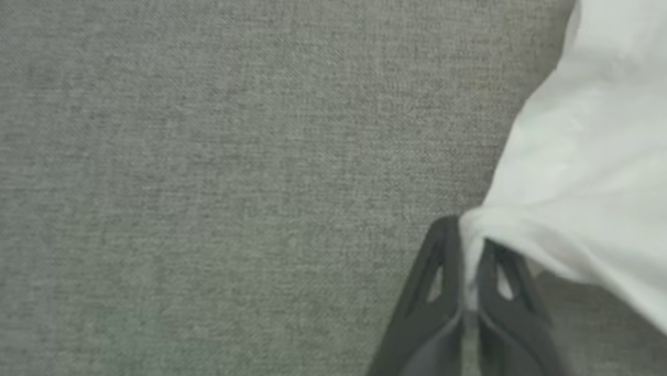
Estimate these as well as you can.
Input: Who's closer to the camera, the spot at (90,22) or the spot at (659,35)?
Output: spot at (659,35)
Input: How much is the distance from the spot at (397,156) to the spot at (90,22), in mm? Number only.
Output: 91
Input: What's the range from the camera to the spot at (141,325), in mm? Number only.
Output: 127
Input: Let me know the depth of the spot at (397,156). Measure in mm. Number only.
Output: 134
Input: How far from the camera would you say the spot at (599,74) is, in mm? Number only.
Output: 125
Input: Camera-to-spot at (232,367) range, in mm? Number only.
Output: 122
